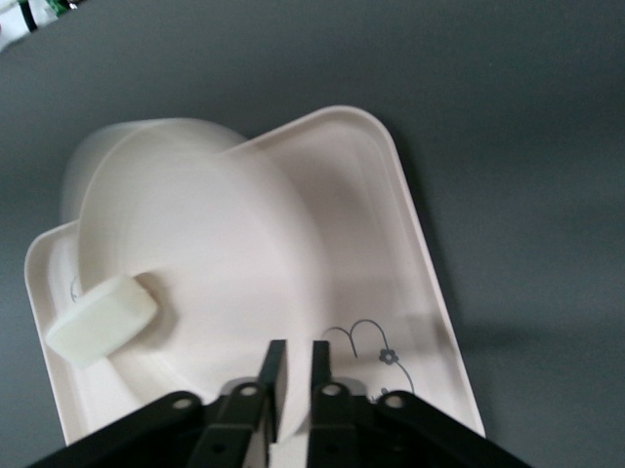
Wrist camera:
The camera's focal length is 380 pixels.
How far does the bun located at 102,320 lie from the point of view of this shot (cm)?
24.7
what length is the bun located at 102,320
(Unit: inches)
2.8
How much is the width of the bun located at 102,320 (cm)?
4.3
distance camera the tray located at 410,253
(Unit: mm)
215
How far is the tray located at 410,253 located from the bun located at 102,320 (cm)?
20.2
